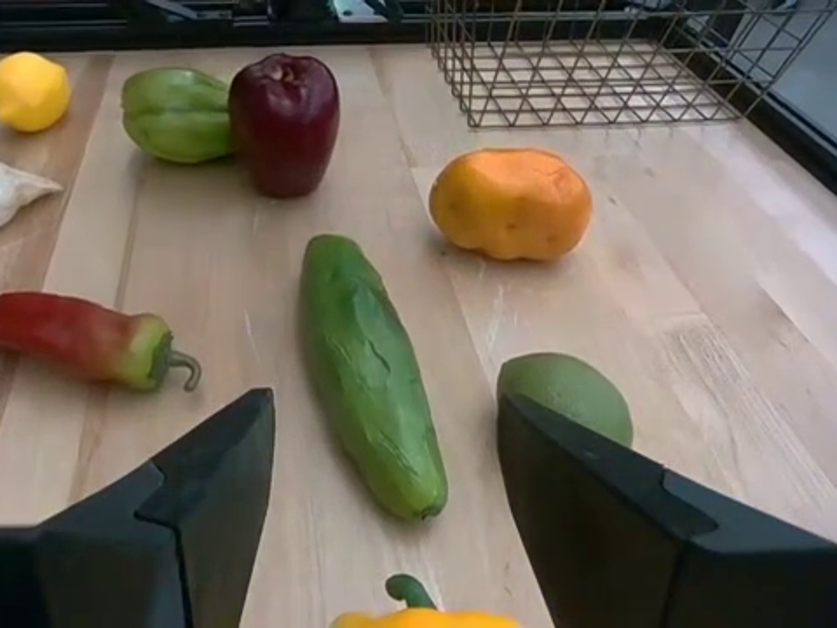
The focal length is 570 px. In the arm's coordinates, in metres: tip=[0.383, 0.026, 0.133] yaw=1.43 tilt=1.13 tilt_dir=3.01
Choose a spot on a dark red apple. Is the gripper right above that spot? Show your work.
Dark red apple: pixel (285, 119)
Where the gripper would land: (381, 598)
Offset right in the picture ≈ -0.046 m
Offset up in the picture ≈ 0.248 m
Picture right, in the arm's axes = (cos(yaw), sin(yaw)) = (cos(1.43), sin(1.43)) = (0.140, 0.990)
Picture up, in the arm's axes = (-sin(yaw), cos(yaw)) = (-0.990, 0.140)
Move = offset right × picture right + offset up × picture up = -0.046 × (0.140, 0.990) + 0.248 × (-0.990, 0.140) = (-0.252, -0.011) m
New position = tip + move = (0.383, 0.026) + (-0.252, -0.011) = (0.131, 0.015) m
Distance to move = √((-0.252)² + (-0.011)²) = 0.252 m
Lined up (within 0.02 m)? 0.252 ≥ 0.02, so no
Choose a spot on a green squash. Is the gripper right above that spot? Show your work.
Green squash: pixel (180, 114)
Where the gripper would land: (381, 598)
Offset right in the picture ≈ -0.118 m
Offset up in the picture ≈ 0.286 m
Picture right, in the arm's axes = (cos(yaw), sin(yaw)) = (cos(1.43), sin(1.43)) = (0.140, 0.990)
Picture up, in the arm's axes = (-sin(yaw), cos(yaw)) = (-0.990, 0.140)
Move = offset right × picture right + offset up × picture up = -0.118 × (0.140, 0.990) + 0.286 × (-0.990, 0.140) = (-0.300, -0.077) m
New position = tip + move = (0.383, 0.026) + (-0.300, -0.077) = (0.083, -0.051) m
Distance to move = √((-0.300)² + (-0.077)²) = 0.310 m
Lined up (within 0.02 m)? 0.310 ≥ 0.02, so no
